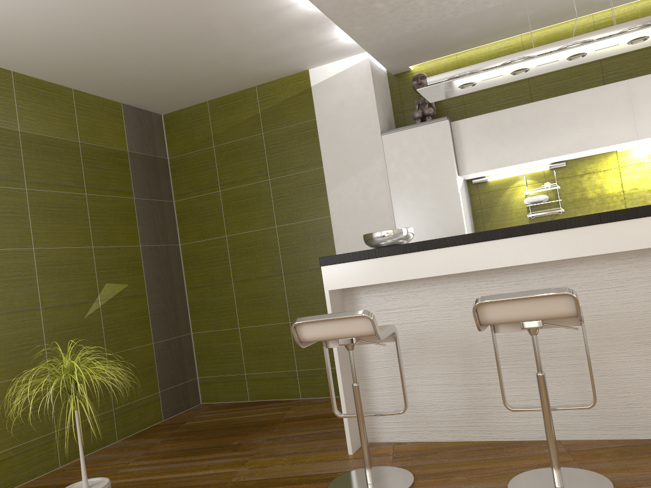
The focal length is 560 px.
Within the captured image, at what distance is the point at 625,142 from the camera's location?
393 centimetres

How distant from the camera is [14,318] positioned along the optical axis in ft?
12.0

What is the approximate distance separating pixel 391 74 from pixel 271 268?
2000 mm

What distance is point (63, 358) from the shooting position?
8.83 ft

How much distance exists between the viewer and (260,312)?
497 centimetres

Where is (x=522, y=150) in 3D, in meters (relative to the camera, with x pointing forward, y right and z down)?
(4.20, 1.47, -0.70)

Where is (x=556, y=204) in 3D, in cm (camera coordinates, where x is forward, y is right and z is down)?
(442, 181, -31)

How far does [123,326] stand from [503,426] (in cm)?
298

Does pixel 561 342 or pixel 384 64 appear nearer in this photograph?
pixel 561 342

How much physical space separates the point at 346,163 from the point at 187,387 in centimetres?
247

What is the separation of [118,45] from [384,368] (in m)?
2.74

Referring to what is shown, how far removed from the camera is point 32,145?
13.1 ft

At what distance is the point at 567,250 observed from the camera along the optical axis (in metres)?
2.73

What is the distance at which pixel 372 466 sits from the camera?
2967 mm

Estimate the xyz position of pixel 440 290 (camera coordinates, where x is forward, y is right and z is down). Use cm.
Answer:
(318, 65, 26)

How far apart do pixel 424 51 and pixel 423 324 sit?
237 cm

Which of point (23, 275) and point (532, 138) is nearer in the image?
point (23, 275)

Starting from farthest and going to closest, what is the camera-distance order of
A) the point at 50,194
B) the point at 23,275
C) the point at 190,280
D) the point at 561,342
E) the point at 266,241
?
the point at 190,280 > the point at 266,241 > the point at 50,194 > the point at 23,275 > the point at 561,342

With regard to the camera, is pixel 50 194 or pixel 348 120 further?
pixel 348 120

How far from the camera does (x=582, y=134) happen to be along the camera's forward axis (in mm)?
4039

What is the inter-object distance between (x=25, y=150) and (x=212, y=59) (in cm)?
147

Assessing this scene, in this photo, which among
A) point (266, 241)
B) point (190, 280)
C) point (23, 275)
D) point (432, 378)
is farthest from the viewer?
point (190, 280)

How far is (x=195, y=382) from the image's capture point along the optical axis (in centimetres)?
521
